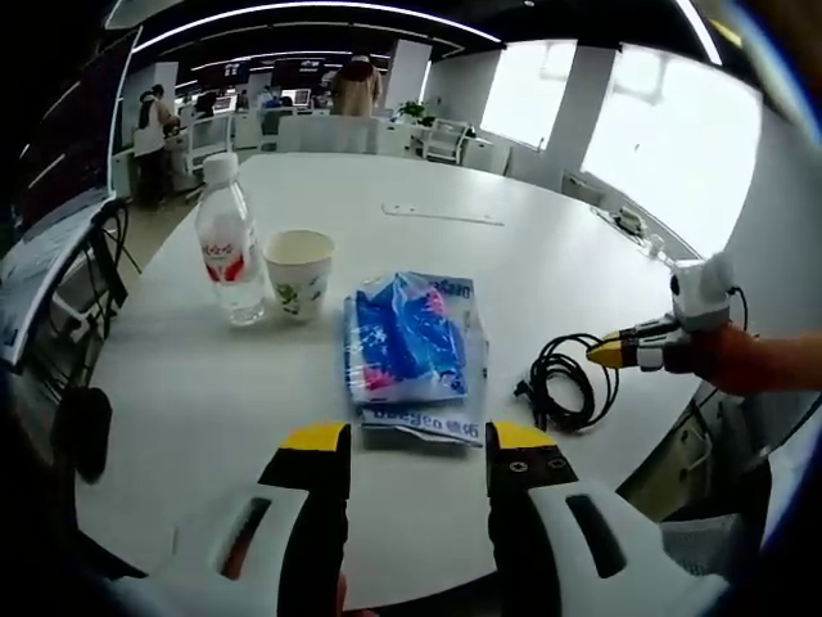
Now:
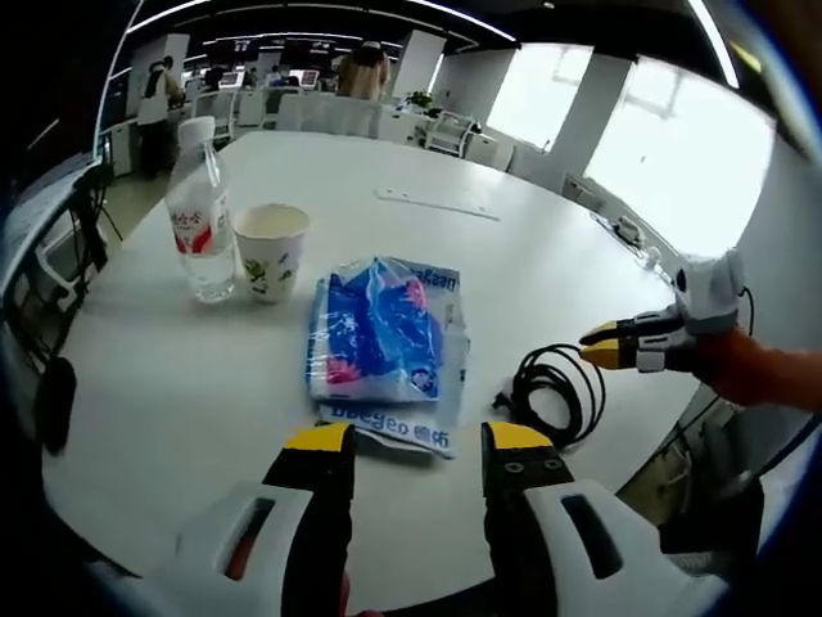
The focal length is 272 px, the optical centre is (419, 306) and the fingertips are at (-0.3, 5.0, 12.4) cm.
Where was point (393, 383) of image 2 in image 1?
[426, 385]
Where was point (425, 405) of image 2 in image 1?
[456, 401]
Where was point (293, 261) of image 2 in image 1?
[322, 282]
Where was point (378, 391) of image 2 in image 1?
[412, 393]
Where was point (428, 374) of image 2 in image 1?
[454, 375]
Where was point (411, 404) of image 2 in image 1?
[443, 401]
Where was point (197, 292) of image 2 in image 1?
[230, 316]
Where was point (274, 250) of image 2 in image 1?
[304, 273]
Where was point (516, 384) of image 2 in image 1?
[535, 373]
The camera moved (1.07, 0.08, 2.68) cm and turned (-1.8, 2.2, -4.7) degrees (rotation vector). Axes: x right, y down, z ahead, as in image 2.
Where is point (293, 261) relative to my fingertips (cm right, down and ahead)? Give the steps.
In image 1: (322, 282)
Lens distortion: too large to triangulate
Depth by eye ≈ 22.3 cm
Right of the camera ≈ -11.3 cm
Down from the camera ≈ -4.0 cm
From the fingertips = (right, down, depth) - fingertips = (-11.3, -4.0, 22.3) - (-0.3, 5.0, 12.4) = (-11.0, -9.0, 9.9) cm
Between the fingers? no
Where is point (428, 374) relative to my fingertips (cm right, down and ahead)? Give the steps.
In image 1: (454, 375)
Lens distortion: too large to triangulate
Depth by eye ≈ 22.1 cm
Right of the camera ≈ 0.8 cm
Down from the camera ≈ 5.7 cm
From the fingertips = (right, down, depth) - fingertips = (0.8, 5.7, 22.1) - (-0.3, 5.0, 12.4) = (1.1, 0.7, 9.7) cm
Between the fingers? no
